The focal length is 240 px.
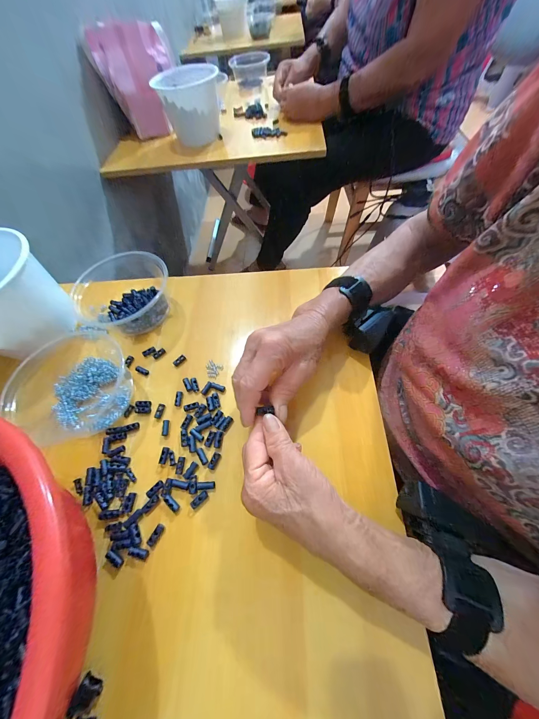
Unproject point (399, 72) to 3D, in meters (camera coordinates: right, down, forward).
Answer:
(0.286, -0.632, 0.520)

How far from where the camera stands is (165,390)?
12.33 inches

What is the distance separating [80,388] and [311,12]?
2002 mm

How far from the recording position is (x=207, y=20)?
1.176 m

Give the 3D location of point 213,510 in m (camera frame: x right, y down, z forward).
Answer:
(-0.058, 0.156, 0.245)

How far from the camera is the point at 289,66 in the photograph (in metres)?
0.647

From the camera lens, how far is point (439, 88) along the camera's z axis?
0.544 m

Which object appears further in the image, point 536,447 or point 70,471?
point 70,471

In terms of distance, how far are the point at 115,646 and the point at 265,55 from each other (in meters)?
1.357

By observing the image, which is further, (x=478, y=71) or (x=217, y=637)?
(x=478, y=71)

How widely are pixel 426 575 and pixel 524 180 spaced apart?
29.3 centimetres

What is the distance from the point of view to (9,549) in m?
0.226

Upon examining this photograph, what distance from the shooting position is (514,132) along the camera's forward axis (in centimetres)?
17.4

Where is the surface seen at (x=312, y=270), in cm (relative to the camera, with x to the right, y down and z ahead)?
(7.3, -14.9, 39.6)

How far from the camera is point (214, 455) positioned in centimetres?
26.8

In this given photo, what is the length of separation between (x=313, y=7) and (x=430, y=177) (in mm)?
1267

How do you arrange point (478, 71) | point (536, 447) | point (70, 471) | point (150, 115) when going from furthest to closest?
point (150, 115)
point (478, 71)
point (70, 471)
point (536, 447)

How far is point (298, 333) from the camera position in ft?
0.774

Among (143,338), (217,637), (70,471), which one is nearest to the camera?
(217,637)

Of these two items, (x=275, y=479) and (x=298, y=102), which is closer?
(x=275, y=479)

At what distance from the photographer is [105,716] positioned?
186mm

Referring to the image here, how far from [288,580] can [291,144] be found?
927 millimetres

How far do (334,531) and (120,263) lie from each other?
3.897 feet
